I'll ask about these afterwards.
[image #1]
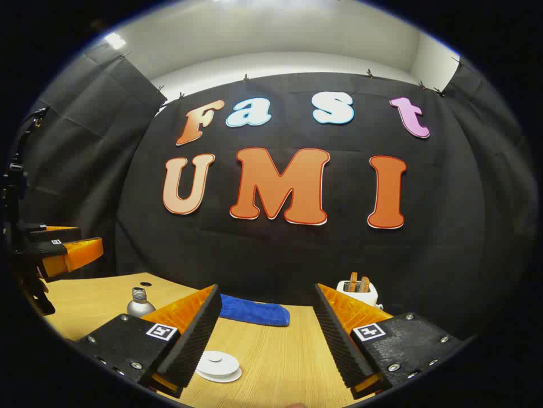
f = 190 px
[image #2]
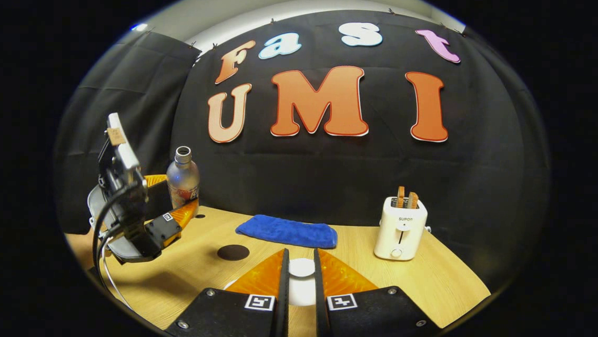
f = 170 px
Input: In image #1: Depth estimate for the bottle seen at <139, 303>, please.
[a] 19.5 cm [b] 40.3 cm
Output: a
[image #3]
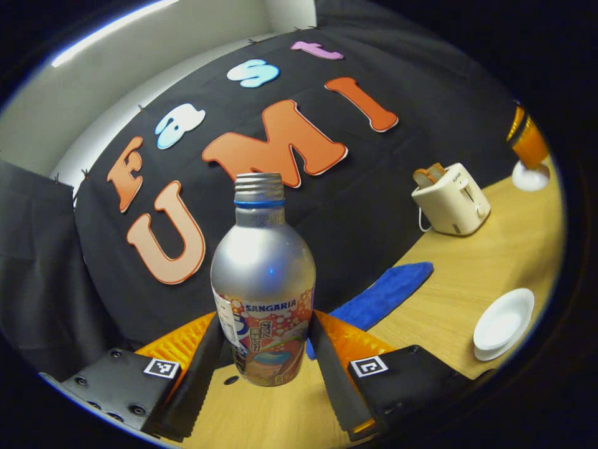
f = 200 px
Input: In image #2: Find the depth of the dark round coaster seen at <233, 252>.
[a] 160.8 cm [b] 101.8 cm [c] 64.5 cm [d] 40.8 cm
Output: d
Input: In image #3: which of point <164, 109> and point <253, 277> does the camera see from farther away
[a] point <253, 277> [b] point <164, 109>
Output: b
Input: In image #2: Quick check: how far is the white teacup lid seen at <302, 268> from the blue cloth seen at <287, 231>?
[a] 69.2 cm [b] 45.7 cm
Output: b
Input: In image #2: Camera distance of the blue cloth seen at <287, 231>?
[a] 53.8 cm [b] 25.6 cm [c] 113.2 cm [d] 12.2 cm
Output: a
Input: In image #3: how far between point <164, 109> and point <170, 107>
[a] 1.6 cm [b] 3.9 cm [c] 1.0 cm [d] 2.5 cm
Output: b
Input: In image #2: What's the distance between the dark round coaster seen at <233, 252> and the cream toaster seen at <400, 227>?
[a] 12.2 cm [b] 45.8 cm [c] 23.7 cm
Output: b
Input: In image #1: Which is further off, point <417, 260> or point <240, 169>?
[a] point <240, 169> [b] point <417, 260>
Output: a
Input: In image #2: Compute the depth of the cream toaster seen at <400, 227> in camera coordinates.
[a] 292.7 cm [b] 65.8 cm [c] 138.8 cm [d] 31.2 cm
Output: d
